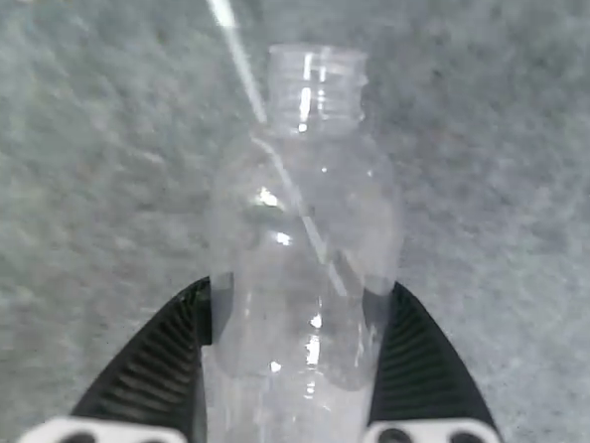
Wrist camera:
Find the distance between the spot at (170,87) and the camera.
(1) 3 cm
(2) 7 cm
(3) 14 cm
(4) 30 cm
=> (3) 14 cm
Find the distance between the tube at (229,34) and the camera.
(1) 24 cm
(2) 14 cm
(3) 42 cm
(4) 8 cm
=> (2) 14 cm
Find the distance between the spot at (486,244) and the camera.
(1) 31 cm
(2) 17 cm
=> (2) 17 cm
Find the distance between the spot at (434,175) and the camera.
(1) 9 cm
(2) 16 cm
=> (2) 16 cm
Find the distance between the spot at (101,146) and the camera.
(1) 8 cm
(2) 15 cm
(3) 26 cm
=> (2) 15 cm
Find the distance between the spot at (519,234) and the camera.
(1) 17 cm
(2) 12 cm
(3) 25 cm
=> (1) 17 cm
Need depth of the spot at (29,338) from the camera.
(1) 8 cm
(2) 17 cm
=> (2) 17 cm
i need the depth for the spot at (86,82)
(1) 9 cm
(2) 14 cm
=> (2) 14 cm
